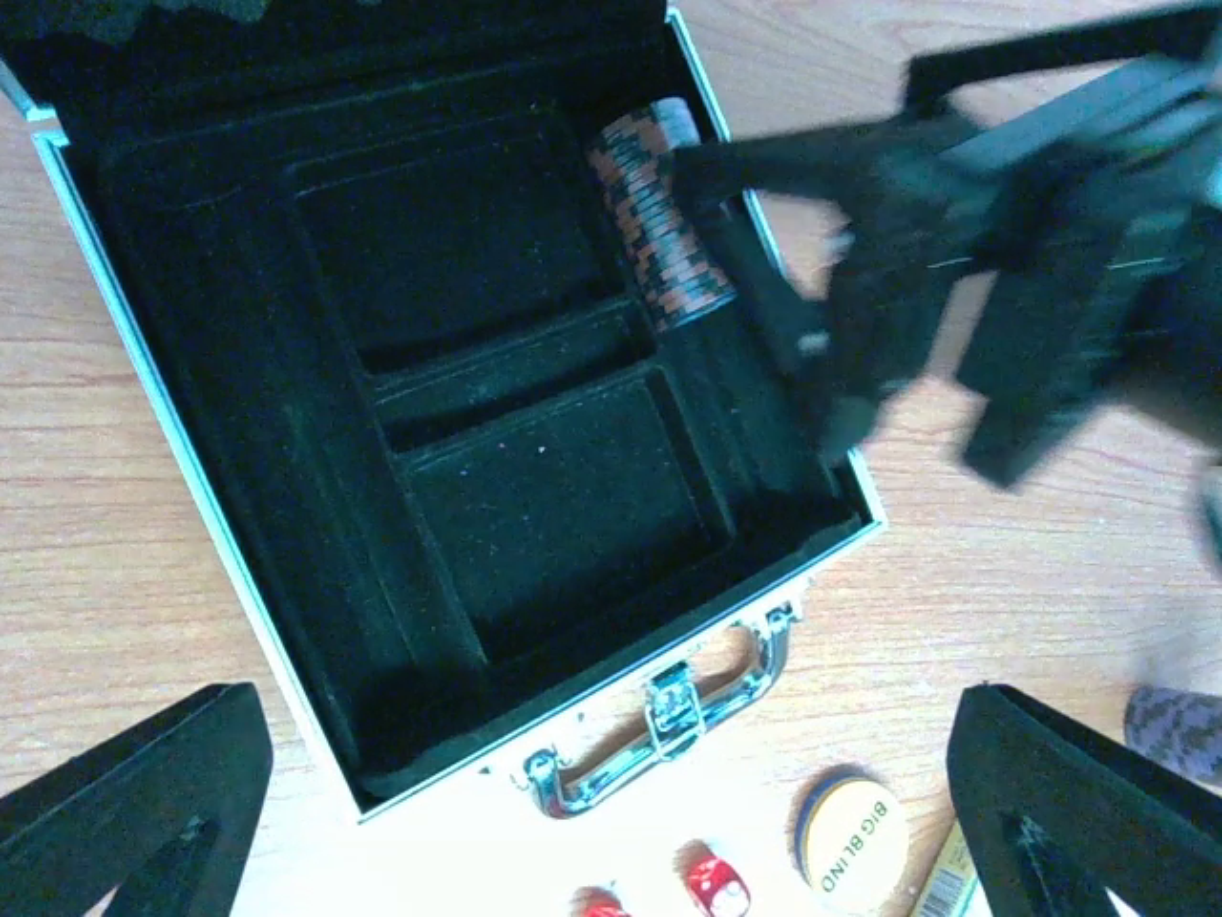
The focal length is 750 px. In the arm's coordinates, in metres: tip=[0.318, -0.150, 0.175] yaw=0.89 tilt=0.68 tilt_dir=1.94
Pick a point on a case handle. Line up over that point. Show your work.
Case handle: at (680, 715)
Where the gripper would land: (430, 638)
Error right in the image ≈ 0.085 m
Error up in the image ≈ -0.028 m
Image right, in the arm's axes = (cos(yaw), sin(yaw)) = (cos(0.89), sin(0.89)) = (0.629, 0.777)
Image up, in the arm's axes = (-sin(yaw), cos(yaw)) = (-0.777, 0.629)
Move = error right × image right + error up × image up = 0.085 × (0.629, 0.777) + (-0.028) × (-0.777, 0.629) = (0.075, 0.048) m
New position = tip + move = (0.318, -0.150) + (0.075, 0.048) = (0.393, -0.102) m
Distance to move = √(0.075² + 0.048²) = 0.089 m
Already lined up (within 0.02 m)? 0.089 ≥ 0.02, so no
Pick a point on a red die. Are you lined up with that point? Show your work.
Red die: at (718, 889)
Where the gripper would land: (430, 638)
Error right in the image ≈ 0.101 m
Error up in the image ≈ -0.088 m
Image right, in the arm's axes = (cos(yaw), sin(yaw)) = (cos(0.89), sin(0.89)) = (0.629, 0.777)
Image up, in the arm's axes = (-sin(yaw), cos(yaw)) = (-0.777, 0.629)
Move = error right × image right + error up × image up = 0.101 × (0.629, 0.777) + (-0.088) × (-0.777, 0.629) = (0.132, 0.023) m
New position = tip + move = (0.318, -0.150) + (0.132, 0.023) = (0.450, -0.127) m
Distance to move = √(0.132² + 0.023²) = 0.134 m
Lined up (within 0.02 m)? 0.134 ≥ 0.02, so no
